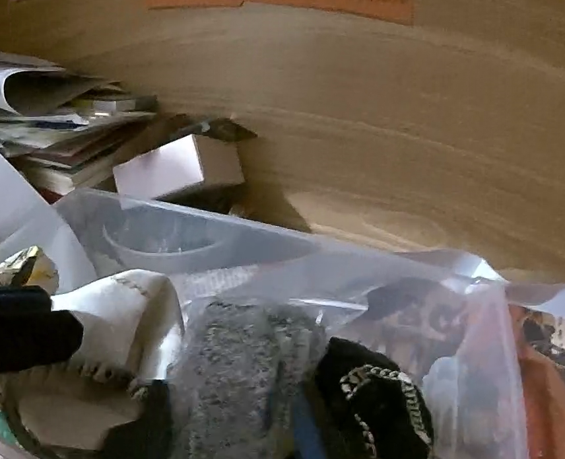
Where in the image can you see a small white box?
[175,168]

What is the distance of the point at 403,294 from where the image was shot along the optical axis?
0.208 meters

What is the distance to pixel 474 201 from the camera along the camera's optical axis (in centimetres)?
27.5

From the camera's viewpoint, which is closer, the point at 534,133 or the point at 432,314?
the point at 432,314

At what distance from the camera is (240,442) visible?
10.8cm

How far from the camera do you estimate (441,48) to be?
24.0cm

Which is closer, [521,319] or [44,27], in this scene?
[521,319]

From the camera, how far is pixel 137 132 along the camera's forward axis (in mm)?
287

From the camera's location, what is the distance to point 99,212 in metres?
0.246

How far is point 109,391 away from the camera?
0.479ft

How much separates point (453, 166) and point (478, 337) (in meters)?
0.131

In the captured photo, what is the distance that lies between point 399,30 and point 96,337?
256 mm

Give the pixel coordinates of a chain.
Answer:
[379,405]

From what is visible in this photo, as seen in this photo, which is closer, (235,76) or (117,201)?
(117,201)

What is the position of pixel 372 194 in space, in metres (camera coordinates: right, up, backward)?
(0.068, 0.027, -0.303)

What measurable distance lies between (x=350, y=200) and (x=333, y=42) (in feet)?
0.392

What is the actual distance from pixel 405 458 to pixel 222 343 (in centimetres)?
8.1

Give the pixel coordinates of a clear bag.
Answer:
(235,386)

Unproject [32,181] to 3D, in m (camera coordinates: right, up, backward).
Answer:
(-0.181, 0.041, -0.259)

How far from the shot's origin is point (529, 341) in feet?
0.935
